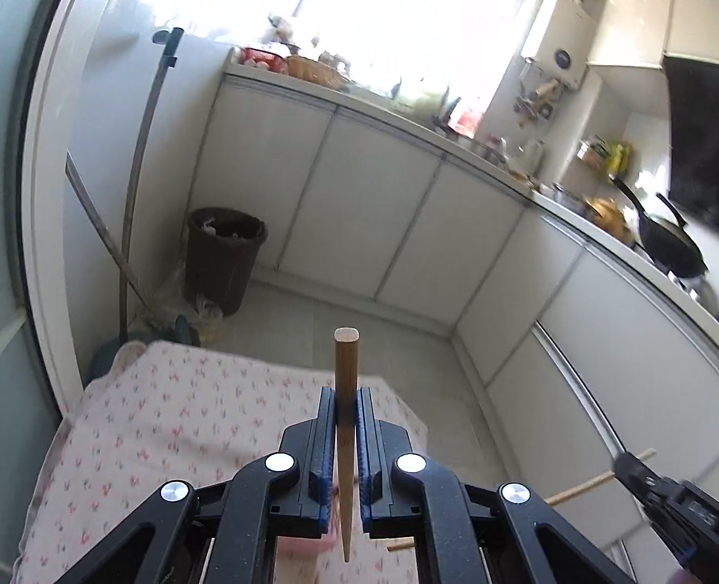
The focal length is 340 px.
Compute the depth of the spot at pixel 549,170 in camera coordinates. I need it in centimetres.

I'd estimate 146.8 cm.

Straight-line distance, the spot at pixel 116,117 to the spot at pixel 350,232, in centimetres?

That's roughly 88.9 cm.

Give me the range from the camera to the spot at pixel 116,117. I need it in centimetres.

I'd estimate 43.8 cm.

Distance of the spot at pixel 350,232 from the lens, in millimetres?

1218 mm from the camera.

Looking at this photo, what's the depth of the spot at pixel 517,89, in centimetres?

The depth is 142.0 cm.

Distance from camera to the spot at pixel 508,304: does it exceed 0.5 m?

yes

